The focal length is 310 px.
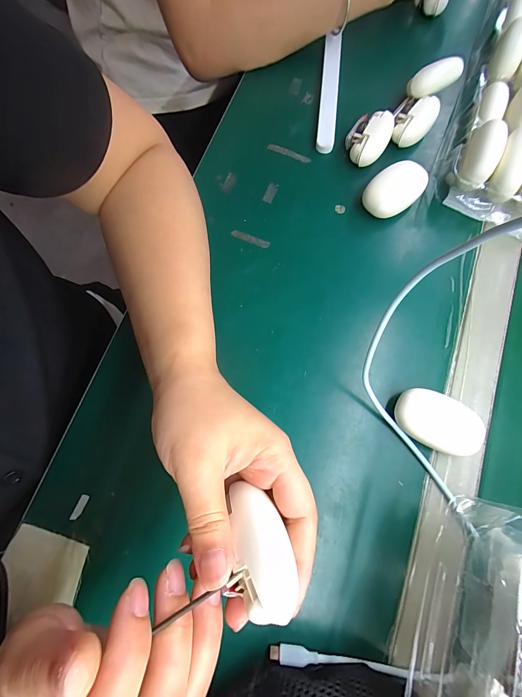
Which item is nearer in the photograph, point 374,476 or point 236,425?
point 236,425

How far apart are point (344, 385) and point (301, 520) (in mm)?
141

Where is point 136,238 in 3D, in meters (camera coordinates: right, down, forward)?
(-0.091, -0.080, 0.227)

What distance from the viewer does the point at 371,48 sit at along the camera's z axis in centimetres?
38.6

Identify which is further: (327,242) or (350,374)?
(327,242)

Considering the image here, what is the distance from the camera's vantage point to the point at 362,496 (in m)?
0.258

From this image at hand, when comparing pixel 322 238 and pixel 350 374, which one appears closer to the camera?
pixel 350 374

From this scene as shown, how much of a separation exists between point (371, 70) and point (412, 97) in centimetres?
10.9

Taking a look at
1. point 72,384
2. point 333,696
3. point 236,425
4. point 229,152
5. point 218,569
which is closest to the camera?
point 218,569

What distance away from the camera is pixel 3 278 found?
0.160 m

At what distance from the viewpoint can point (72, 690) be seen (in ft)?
0.336

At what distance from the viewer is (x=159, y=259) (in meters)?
0.217

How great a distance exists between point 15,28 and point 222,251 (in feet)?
0.701

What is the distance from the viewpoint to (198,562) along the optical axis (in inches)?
5.62

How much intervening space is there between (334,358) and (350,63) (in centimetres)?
35.7

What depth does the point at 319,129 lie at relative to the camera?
1.089 ft

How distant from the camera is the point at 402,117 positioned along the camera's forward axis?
327 mm

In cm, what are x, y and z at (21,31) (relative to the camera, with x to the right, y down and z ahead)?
(-17.6, -23.2, 22.9)

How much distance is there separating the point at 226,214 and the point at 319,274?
11.0 cm

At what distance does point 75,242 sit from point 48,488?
1.116 m

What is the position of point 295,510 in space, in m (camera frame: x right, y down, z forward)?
(0.018, 0.083, 0.161)

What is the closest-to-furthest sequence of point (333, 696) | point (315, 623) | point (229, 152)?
point (333, 696) → point (315, 623) → point (229, 152)

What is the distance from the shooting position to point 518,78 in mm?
328
